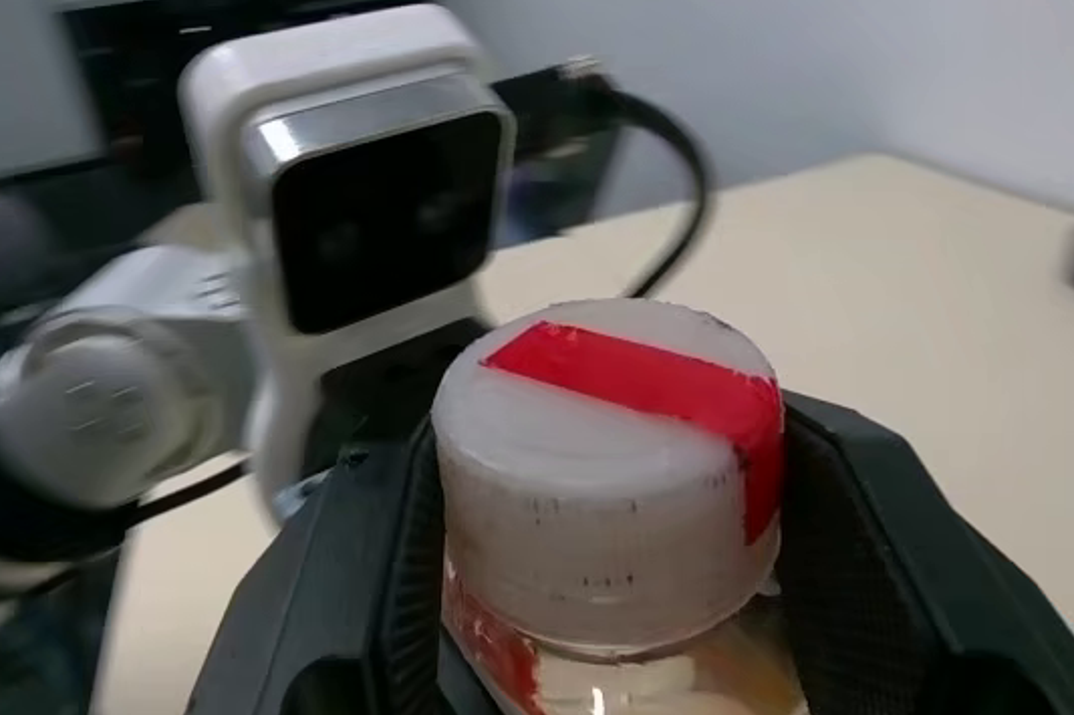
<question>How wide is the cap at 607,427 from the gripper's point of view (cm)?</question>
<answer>around 3.5 cm</answer>
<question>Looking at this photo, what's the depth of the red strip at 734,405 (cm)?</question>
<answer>around 8.1 cm</answer>
